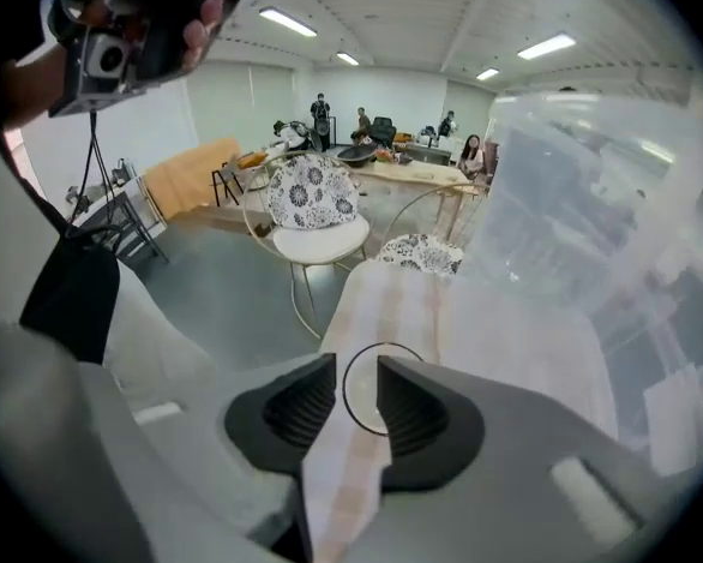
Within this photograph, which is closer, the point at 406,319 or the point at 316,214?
the point at 406,319

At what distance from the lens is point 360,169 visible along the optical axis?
138.0 cm

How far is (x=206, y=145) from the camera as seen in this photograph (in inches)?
82.76

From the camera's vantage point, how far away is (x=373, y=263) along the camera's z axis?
35.8cm

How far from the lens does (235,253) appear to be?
1.330 metres

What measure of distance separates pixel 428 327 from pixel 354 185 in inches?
29.72

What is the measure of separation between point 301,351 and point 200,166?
342.3 centimetres

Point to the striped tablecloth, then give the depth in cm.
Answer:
(386, 307), 29.7 cm

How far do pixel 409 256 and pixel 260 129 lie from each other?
15.818ft

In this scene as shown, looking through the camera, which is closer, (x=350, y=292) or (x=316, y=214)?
(x=350, y=292)

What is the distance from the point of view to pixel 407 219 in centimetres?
224.0

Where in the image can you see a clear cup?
[362, 405]

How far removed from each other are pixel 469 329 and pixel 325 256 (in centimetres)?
51.2

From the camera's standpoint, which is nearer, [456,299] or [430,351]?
[430,351]

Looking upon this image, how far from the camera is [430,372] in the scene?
8.2 cm

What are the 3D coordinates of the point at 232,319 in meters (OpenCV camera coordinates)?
(-0.710, 0.238, 0.968)

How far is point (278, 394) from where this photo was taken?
0.214 ft

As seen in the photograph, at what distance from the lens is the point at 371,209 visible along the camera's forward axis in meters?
2.398

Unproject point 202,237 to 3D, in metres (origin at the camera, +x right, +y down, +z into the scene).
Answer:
(-1.518, -0.424, 1.505)
